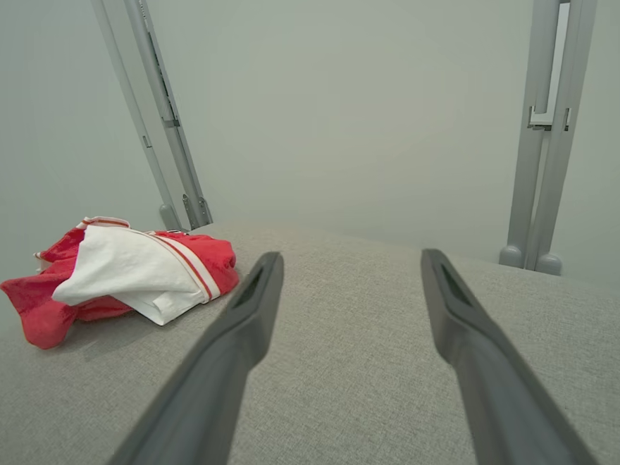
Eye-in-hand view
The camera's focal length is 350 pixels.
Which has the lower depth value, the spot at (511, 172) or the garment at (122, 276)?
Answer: Going with the garment at (122, 276).
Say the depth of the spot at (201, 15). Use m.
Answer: Its depth is about 0.897m.
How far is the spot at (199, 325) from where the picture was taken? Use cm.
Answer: It's about 37.2cm away.
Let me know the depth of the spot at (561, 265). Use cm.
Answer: Depth: 59.6cm.
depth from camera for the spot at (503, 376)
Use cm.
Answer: 6.5cm.
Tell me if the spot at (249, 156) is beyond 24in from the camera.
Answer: Yes.
